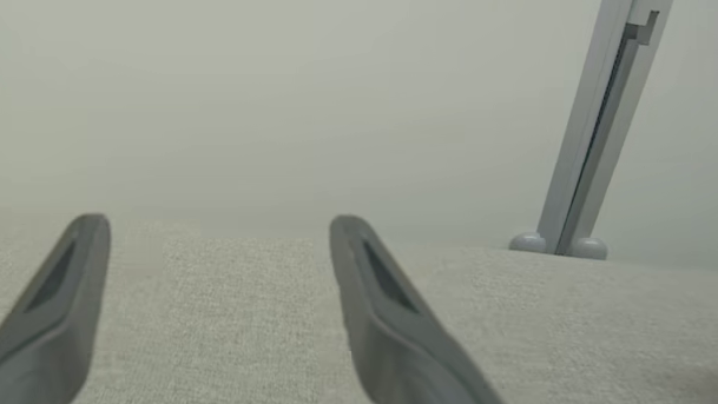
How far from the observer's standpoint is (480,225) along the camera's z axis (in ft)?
2.412

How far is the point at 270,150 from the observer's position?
68.5cm

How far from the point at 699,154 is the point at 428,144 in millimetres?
289

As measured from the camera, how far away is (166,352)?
277 millimetres

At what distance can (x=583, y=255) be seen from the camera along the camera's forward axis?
0.750 m

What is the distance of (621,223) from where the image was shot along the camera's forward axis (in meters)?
0.742

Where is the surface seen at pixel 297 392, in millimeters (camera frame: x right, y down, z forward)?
(-28, 88, 266)

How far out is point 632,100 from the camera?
679 millimetres

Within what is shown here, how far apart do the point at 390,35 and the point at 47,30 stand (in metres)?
0.393

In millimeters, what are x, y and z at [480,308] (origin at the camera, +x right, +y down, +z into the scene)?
(69, 62, 357)

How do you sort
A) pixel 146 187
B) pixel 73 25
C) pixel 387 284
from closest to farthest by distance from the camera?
pixel 387 284, pixel 73 25, pixel 146 187

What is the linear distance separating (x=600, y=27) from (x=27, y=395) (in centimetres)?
67.3

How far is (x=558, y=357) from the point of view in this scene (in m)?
0.319

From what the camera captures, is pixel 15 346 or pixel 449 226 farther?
pixel 449 226

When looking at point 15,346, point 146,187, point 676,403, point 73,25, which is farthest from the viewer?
point 146,187

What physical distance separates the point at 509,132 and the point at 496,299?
35.5cm

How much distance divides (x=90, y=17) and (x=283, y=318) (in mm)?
480

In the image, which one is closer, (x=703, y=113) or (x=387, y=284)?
(x=387, y=284)

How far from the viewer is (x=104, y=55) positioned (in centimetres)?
62.9

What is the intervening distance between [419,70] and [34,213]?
422 millimetres

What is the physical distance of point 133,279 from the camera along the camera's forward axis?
1.100 feet

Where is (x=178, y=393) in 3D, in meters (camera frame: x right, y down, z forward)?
(-0.081, 0.088, 0.254)

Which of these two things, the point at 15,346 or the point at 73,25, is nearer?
the point at 15,346
